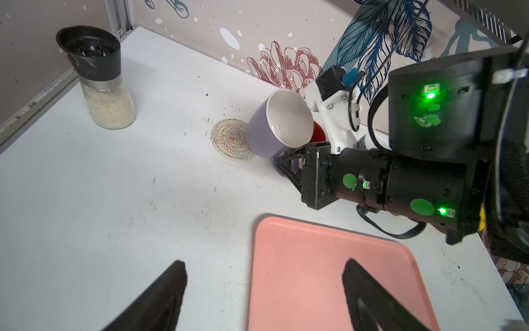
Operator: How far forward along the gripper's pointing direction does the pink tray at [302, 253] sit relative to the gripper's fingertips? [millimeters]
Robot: 167 mm
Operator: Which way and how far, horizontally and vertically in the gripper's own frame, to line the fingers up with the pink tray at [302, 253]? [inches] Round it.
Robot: right: 3 in / down: 8 in
